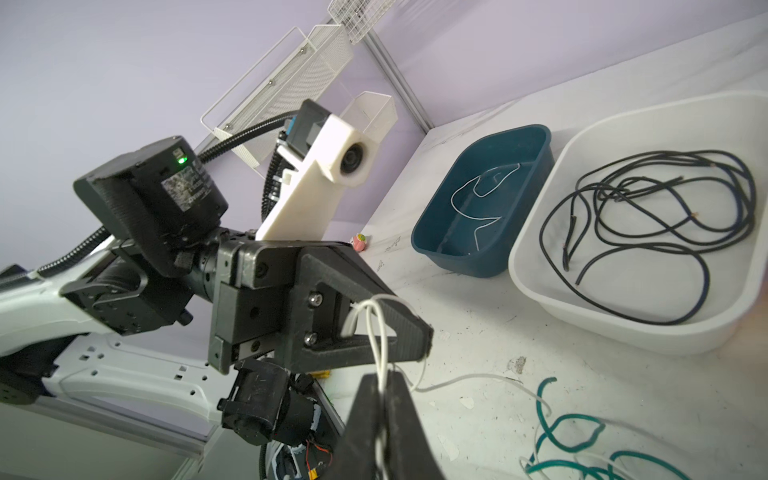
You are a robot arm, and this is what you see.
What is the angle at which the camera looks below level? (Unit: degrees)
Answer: 29
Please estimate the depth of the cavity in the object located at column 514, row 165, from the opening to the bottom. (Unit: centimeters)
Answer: 6
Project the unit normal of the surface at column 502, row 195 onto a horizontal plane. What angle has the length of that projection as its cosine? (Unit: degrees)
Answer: 87
